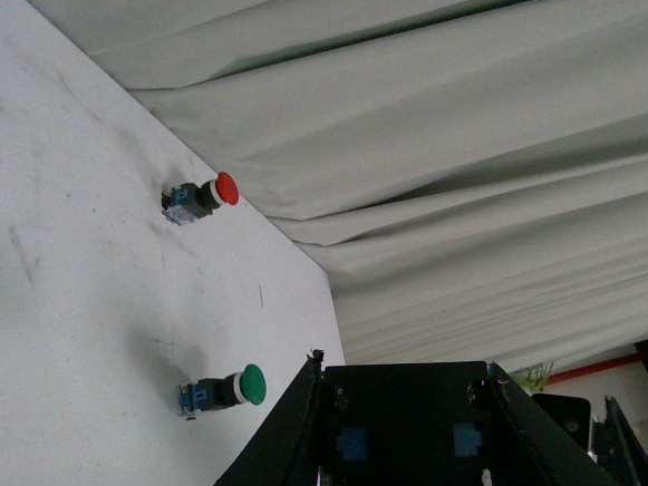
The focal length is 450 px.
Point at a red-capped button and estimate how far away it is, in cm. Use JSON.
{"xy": [226, 187], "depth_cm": 48.0}
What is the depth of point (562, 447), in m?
0.072
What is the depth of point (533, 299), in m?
1.329
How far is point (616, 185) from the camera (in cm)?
78.4
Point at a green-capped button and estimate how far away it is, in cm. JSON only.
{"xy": [253, 388], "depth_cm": 41.4}
